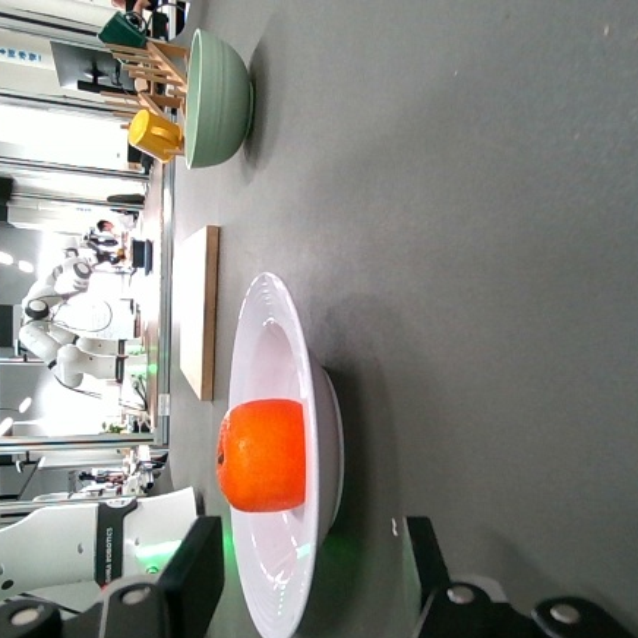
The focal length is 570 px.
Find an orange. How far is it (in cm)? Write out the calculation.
Position in the image: (262, 455)
Edge pixels: (261, 400), (261, 511)
Span in the image = 511 − 400 = 111 px
Actual span ≈ 6.2 cm
Distance = focal length × actual span ÷ span in the image = 570 × 6.2 ÷ 111 = 31.8 cm
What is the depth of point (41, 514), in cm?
77.6
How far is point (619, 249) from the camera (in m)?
0.14
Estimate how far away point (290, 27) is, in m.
0.44
